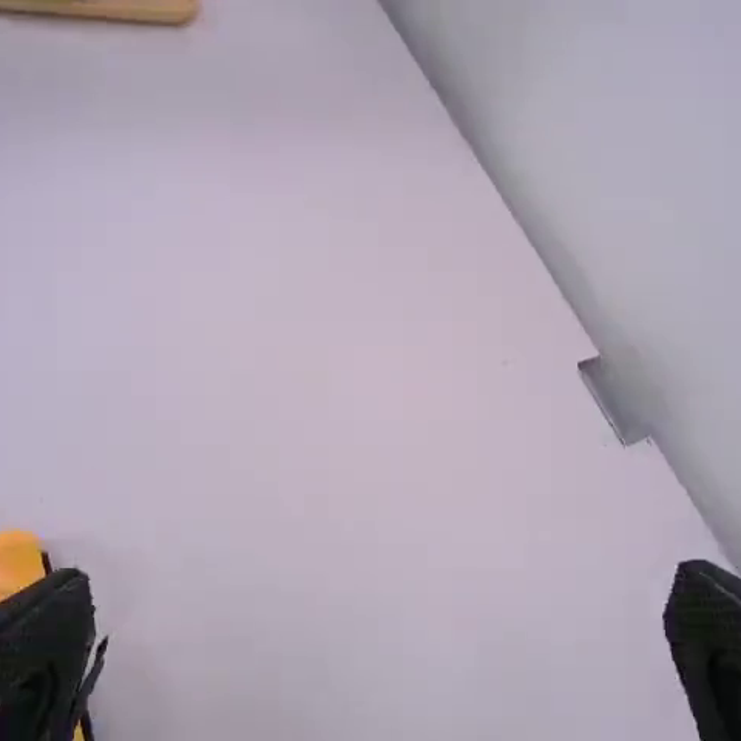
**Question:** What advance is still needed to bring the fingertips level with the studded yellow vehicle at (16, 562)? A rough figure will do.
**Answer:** It's 4 inches.

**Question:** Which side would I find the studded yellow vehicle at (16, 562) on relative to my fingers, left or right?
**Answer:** From what I can see, left.

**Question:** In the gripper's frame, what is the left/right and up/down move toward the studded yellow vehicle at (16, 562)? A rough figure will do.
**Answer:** You'd move 5 inches left and 3 inches down.

